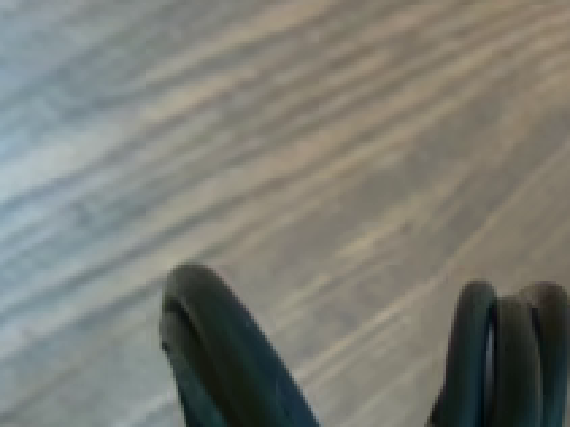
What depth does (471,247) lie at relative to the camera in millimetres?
287

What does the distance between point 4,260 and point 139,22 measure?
0.227 ft

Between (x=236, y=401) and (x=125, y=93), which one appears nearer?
(x=236, y=401)

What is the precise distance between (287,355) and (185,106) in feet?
0.237

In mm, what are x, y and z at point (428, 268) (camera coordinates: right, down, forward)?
(45, 17, 277)

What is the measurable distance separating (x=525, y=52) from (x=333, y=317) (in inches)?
4.76

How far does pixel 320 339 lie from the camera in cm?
25.7

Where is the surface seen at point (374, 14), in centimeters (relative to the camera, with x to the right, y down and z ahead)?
(2.8, -6.0, 27.8)

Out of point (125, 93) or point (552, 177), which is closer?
point (125, 93)

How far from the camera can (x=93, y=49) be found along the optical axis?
23.8 centimetres

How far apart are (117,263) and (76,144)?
0.099ft

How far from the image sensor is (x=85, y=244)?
23.1cm

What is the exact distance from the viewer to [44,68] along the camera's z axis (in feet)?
0.761

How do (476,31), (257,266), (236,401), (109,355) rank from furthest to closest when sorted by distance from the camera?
(476,31) > (257,266) > (109,355) > (236,401)

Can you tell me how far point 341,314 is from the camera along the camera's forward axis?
262 mm

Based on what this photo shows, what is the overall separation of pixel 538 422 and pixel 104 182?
0.549 feet

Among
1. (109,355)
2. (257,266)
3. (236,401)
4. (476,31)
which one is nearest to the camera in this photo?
(236,401)

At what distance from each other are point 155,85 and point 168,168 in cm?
2.1

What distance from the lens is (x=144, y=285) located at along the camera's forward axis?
237 mm

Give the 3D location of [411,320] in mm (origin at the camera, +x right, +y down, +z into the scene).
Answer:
(39, 33, 273)

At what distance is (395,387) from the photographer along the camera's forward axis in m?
0.267

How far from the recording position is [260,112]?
25.7cm

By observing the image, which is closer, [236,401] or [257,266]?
[236,401]
